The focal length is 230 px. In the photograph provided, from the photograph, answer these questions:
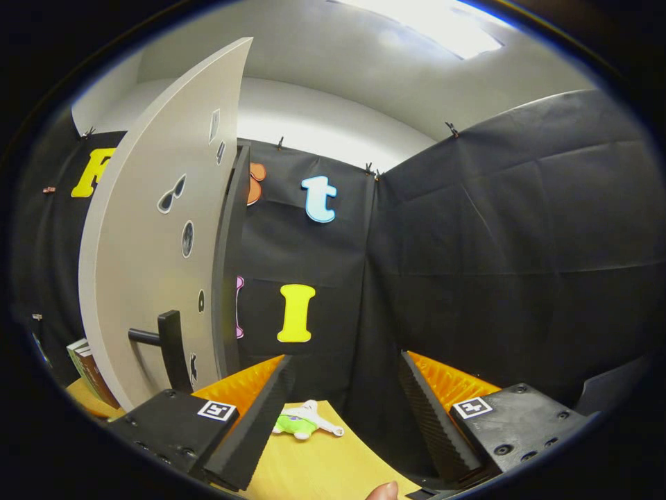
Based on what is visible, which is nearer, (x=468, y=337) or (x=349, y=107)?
(x=468, y=337)

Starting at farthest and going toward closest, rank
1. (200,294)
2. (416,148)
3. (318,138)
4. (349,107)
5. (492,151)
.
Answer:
(416,148) > (349,107) > (318,138) > (492,151) > (200,294)

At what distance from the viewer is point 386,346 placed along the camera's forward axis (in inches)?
39.43

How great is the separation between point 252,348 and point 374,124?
210.6 centimetres

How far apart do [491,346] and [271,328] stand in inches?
36.22

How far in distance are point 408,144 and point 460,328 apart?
6.566 ft

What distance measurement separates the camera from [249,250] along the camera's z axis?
0.953m

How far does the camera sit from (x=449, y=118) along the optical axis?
5.497ft

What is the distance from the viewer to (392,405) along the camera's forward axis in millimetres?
865

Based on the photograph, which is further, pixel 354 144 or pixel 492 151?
pixel 354 144

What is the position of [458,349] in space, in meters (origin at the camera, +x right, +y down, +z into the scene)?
(0.436, 0.394, 0.615)

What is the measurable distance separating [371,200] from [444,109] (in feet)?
4.887

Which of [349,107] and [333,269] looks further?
[349,107]

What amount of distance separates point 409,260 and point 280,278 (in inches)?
23.66

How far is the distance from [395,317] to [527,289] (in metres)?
0.628

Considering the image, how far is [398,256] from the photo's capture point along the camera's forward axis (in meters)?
1.033

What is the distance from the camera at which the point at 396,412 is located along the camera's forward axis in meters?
0.828

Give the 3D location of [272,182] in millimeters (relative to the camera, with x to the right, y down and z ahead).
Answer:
(-298, -375, 1030)

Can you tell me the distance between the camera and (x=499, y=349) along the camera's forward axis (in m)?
0.476

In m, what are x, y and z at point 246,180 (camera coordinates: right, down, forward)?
(-0.234, -0.214, 0.544)

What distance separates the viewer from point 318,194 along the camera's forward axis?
1.143 meters

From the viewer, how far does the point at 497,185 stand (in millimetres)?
579

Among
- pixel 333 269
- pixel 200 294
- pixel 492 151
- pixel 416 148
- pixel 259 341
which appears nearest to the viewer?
pixel 200 294
